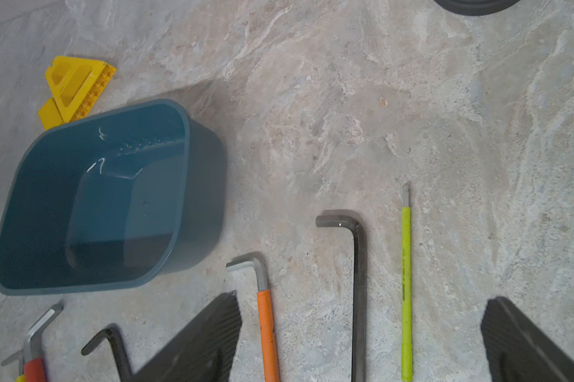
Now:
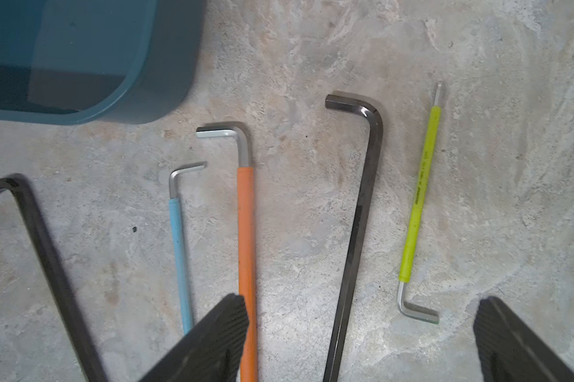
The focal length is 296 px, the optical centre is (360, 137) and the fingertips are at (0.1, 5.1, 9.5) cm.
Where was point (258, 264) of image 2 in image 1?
[282, 379]
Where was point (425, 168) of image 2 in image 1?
[406, 264]
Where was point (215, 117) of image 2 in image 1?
[240, 251]
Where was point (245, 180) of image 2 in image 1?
[263, 302]
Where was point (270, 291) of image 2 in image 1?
out of view
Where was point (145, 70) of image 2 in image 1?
[183, 225]
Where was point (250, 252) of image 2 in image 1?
[273, 368]
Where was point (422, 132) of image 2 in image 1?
[399, 231]
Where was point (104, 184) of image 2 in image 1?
[167, 322]
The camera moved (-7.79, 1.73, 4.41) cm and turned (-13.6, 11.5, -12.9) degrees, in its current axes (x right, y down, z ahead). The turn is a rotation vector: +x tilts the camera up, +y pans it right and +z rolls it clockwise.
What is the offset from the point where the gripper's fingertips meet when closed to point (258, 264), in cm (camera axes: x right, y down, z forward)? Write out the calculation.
Same point in image 1: (282, 379)
Lens distortion: small
Corrected for the turn = (282, 379) rotated by (13.6, -11.5, 12.9) degrees = (188, 267)
Shift in x = 188 − 258 = -70 px
Pixels from centre = 188 − 360 = -172 px
Depth = (focal length × move right − pixels from centre × move ahead) / shift = (296 × (-7.79) − (-172) × 4.41) / (-70) = (-2305.84 − (-758.52)) / (-70) = -1547.32 / (-70) = 22.1 cm
Right of the camera ≈ -7.6 cm
Down from the camera ≈ 8.8 cm
From the fingertips = (right, down, depth) − fingertips = (-7.6, 8.8, 22.1) − (0.1, 5.1, 9.5) = (-7.7, 3.7, 12.6) cm
Between the fingers? no
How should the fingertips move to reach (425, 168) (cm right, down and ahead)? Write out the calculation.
Same point in image 1: (406, 264)
Lens distortion: small
Corrected for the turn = (406, 264) rotated by (13.6, -11.5, 12.9) degrees = (326, 187)
Shift in x = 326 − 425 = -99 px
Pixels from centre = 326 − 360 = -34 px
Depth = (focal length × move right − pixels from centre × move ahead) / shift = (296 × (-7.79) − (-34) × 4.41) / (-99) = (-2305.84 − (-149.94)) / (-99) = -2155.9 / (-99) = 21.8 cm
Right of the camera ≈ 4.8 cm
Down from the camera ≈ 2.1 cm
From the fingertips = (right, down, depth) − fingertips = (4.8, 2.1, 21.8) − (0.1, 5.1, 9.5) = (4.7, -3.0, 12.3) cm
Between the fingers? no
